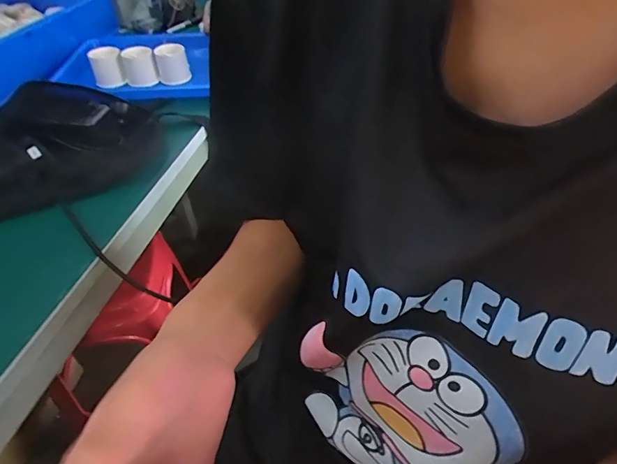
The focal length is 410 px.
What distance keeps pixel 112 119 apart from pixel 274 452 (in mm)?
490

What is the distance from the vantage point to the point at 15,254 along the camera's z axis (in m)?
0.533

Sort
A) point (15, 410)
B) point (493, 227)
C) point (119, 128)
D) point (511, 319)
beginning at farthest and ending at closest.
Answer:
point (119, 128) → point (15, 410) → point (511, 319) → point (493, 227)

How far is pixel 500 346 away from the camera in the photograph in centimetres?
21.2

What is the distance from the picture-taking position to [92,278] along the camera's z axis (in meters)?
0.441

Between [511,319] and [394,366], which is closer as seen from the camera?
[511,319]

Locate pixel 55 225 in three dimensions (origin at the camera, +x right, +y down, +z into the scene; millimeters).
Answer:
(-329, -9, 533)

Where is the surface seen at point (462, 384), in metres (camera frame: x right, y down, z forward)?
(0.089, 0.088, 0.238)

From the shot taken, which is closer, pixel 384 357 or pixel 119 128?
pixel 384 357

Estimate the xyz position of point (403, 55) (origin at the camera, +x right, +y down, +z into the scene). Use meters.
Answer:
(0.042, -0.079, 0.184)

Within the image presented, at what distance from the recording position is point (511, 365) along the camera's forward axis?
214 millimetres

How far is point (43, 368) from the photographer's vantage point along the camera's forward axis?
0.394m

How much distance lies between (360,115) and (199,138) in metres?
0.479

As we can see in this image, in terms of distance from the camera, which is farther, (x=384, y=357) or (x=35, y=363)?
(x=35, y=363)

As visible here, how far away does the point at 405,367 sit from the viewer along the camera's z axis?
10.41 inches

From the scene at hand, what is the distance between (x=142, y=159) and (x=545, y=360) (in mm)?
568

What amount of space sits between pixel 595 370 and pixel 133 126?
620 millimetres

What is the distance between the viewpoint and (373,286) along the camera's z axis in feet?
0.713

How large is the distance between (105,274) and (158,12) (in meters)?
0.662

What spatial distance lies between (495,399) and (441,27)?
19.2 cm

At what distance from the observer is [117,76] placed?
2.332 ft

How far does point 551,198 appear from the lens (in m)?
0.165

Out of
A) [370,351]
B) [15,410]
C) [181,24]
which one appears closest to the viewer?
[370,351]
